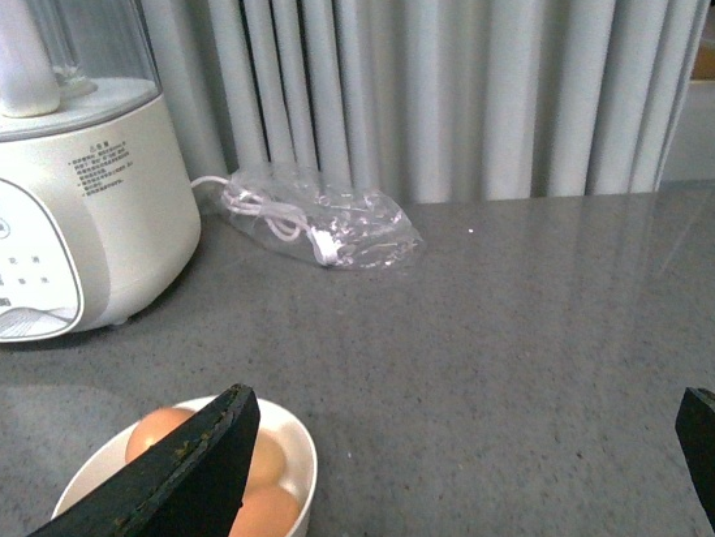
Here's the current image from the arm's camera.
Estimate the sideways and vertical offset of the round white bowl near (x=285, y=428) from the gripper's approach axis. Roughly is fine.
left 0.08 metres, then down 0.14 metres

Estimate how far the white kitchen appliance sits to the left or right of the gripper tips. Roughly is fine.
left 0.24 metres

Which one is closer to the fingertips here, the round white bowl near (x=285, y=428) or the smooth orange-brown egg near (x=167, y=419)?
the smooth orange-brown egg

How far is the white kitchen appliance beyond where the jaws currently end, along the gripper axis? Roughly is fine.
about 0.27 metres

